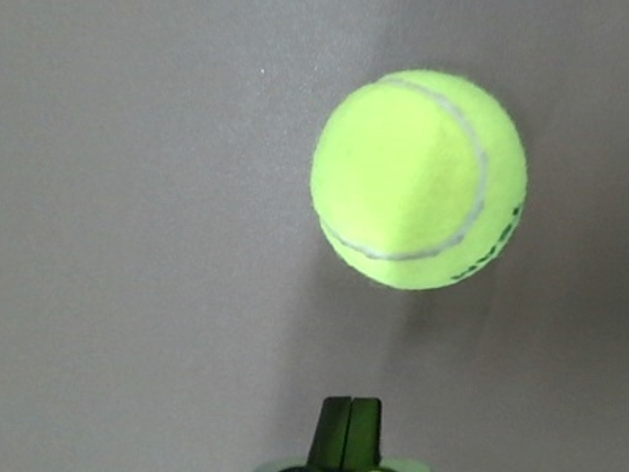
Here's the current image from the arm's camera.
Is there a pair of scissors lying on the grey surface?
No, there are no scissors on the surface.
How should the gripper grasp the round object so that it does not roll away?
Center the jaws and squeeze opposite sides.
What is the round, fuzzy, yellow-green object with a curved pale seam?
It is a tennis ball.
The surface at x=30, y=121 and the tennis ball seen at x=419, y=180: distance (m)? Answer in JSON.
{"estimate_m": 0.15}
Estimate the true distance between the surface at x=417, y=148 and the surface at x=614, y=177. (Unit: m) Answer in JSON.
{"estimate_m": 0.09}
